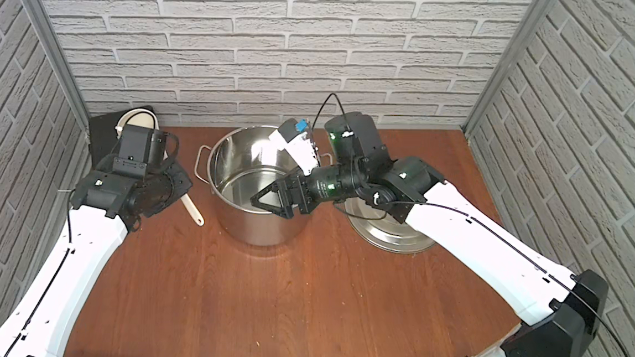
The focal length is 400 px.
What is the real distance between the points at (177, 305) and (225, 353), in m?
0.149
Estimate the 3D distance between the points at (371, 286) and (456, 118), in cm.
64.3
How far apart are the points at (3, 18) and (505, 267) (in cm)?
101.8
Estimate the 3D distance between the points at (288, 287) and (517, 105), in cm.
76.3
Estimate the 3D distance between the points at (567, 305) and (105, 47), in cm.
107.6
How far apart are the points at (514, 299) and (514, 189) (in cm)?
72.0
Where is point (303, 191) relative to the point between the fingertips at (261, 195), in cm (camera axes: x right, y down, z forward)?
6.5, -1.2, -8.3
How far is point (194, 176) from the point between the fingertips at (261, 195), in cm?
24.7
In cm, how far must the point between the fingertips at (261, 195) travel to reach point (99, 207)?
29.0
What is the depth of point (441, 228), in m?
0.491
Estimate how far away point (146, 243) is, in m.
0.975
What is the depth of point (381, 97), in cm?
119.8
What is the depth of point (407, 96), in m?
1.191
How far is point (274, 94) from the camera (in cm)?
118.4
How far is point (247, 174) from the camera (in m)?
1.107
